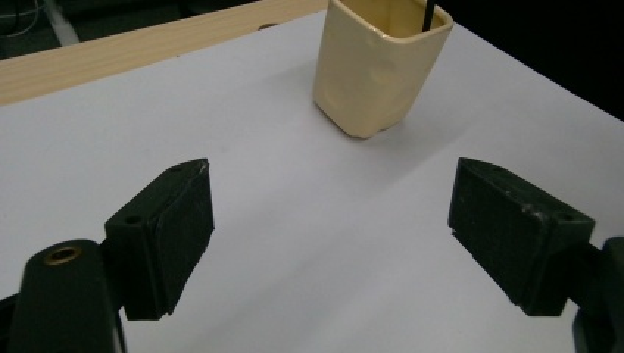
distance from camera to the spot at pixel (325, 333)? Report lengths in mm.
Approximately 209mm.

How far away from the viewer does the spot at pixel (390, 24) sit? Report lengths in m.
Approximately 0.302m.

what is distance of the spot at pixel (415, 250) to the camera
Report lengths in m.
Approximately 0.253m.

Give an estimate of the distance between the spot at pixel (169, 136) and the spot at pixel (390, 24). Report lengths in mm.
Approximately 230mm.

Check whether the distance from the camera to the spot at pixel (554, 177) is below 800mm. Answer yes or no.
Yes.

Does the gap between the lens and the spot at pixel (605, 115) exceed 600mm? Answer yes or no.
No.

